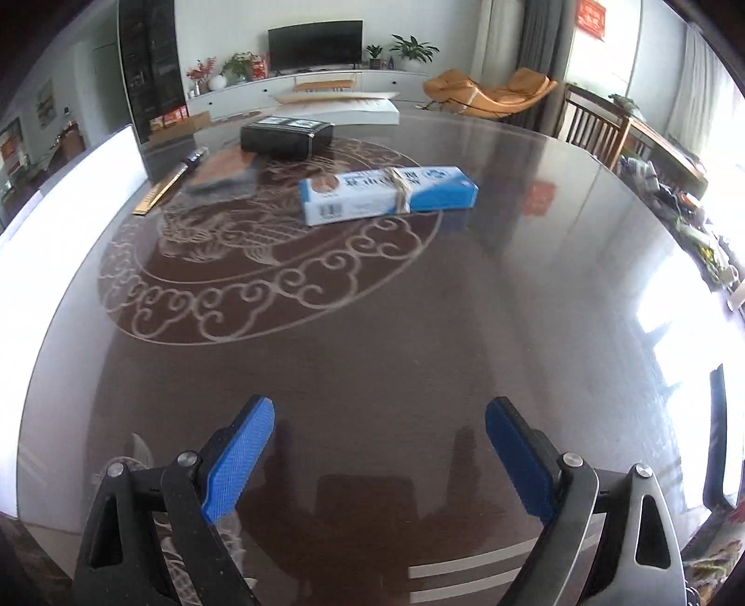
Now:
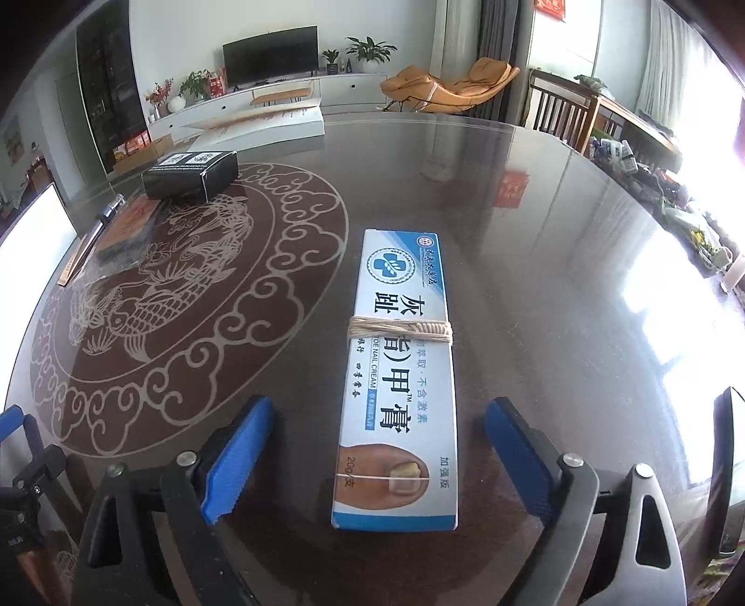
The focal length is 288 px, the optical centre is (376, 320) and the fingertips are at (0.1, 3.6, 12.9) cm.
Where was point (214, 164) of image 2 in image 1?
[319, 130]
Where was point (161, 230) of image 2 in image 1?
[264, 176]
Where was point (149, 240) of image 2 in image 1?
[253, 182]
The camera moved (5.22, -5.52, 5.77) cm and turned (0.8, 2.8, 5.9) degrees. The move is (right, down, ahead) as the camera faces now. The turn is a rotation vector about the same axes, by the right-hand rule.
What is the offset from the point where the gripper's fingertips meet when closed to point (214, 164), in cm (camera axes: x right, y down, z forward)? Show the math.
Match in image 1: (319, 130)
Lens distortion: too large to triangulate
Estimated depth ≈ 21.0 cm
Right of the camera ≈ -15.3 cm
Down from the camera ≈ -14.7 cm
From the fingertips = (right, down, depth) − fingertips = (-15.3, -14.7, 21.0) − (0.1, 3.6, 12.9) = (-15.4, -18.3, 8.1) cm
Between the fingers? no
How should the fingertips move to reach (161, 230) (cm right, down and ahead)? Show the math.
Match in image 1: (264, 176)
Lens distortion: too large to triangulate
Estimated depth ≈ 20.5 cm
Right of the camera ≈ -20.3 cm
Down from the camera ≈ -8.5 cm
From the fingertips = (right, down, depth) − fingertips = (-20.3, -8.5, 20.5) − (0.1, 3.6, 12.9) = (-20.4, -12.1, 7.6) cm
Between the fingers? no
